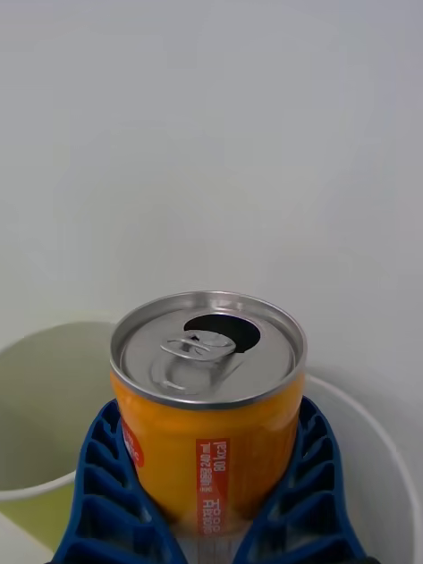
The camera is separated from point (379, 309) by 268mm.
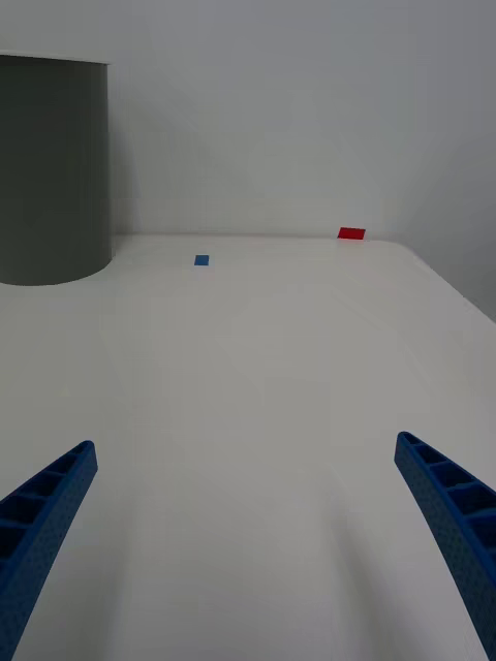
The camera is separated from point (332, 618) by 188mm.
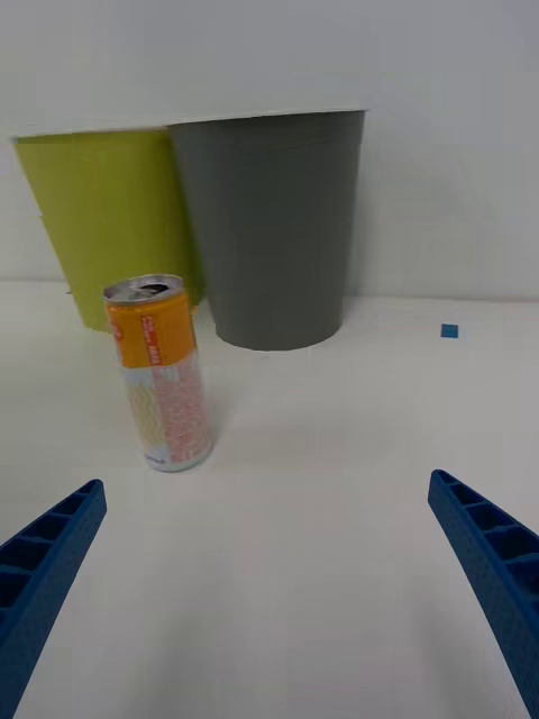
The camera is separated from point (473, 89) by 459mm.
